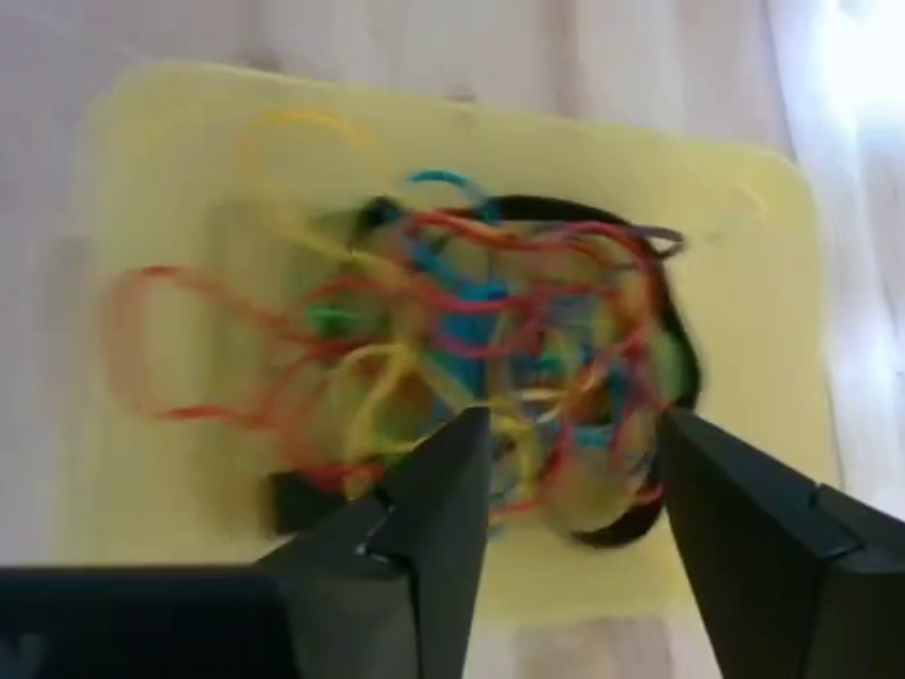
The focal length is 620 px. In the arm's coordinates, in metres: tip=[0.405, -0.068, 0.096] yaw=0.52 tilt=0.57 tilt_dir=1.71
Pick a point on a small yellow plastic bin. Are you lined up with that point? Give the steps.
Small yellow plastic bin: at (163, 502)
Spot straight below the gripper: (518, 442)
Error right in the picture ~ -0.099 m
Error up in the picture ~ -0.018 m
Picture right, in the arm's axes = (cos(yaw), sin(yaw)) = (cos(0.52), sin(0.52)) = (0.868, 0.497)
Picture up, in the arm's axes = (-sin(yaw), cos(yaw)) = (-0.497, 0.868)
Move = error right * picture right + error up * picture up = -0.099 * (0.868, 0.497) + (-0.018) * (-0.497, 0.868) = (-0.077, -0.065) m
New position = tip + move = (0.405, -0.068) + (-0.077, -0.065) = (0.328, -0.133) m
Distance to move = sqrt((-0.077)**2 + (-0.065)**2) = 0.101 m
Lined up (within 0.02 m)? 0.101 >= 0.02, so no
